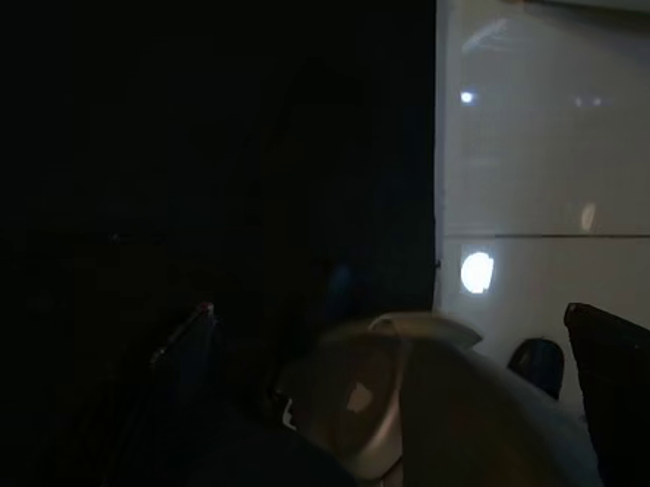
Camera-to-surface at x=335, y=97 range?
60.4 cm
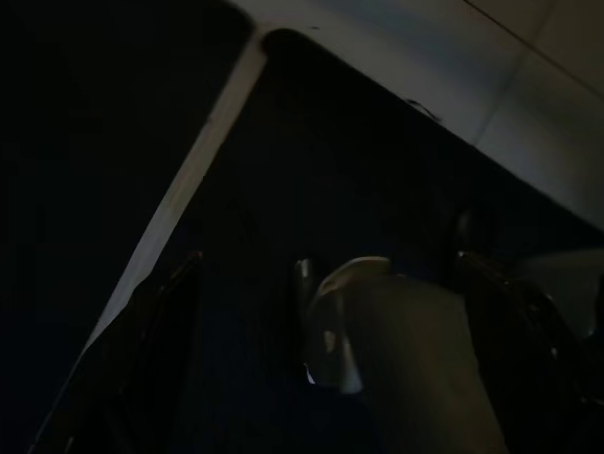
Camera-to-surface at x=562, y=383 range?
6.9 cm
